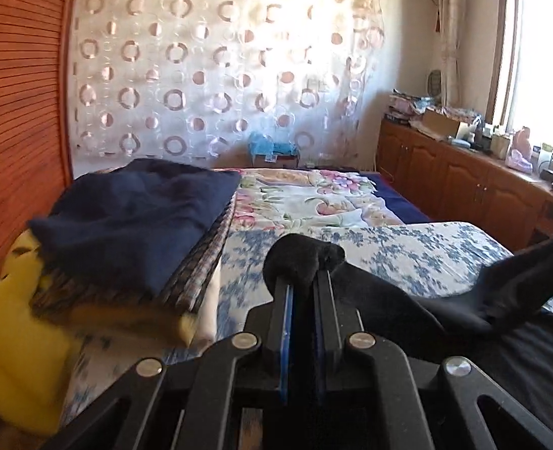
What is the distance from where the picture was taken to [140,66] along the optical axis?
1.694 metres

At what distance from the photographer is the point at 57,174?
0.964 meters

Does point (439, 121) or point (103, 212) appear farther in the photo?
point (439, 121)

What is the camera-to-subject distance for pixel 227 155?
2.144m

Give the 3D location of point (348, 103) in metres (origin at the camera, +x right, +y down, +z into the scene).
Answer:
(0.521, -0.889, 2.113)

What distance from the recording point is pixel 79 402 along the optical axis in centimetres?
20.2

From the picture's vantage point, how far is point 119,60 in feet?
5.359

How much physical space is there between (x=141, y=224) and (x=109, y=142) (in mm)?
1982

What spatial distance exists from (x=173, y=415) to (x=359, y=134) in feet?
7.984

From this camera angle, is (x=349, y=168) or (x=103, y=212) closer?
(x=103, y=212)

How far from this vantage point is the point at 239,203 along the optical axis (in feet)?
4.035

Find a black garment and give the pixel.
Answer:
[499,299]

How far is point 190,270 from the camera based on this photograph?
0.281 m

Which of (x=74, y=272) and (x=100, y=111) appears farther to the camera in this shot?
(x=100, y=111)

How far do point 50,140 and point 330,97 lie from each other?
182.3 centimetres

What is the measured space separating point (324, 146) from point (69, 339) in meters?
2.193

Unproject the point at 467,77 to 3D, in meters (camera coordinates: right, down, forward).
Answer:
(1.386, -1.063, 1.759)

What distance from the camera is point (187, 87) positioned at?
1.847m
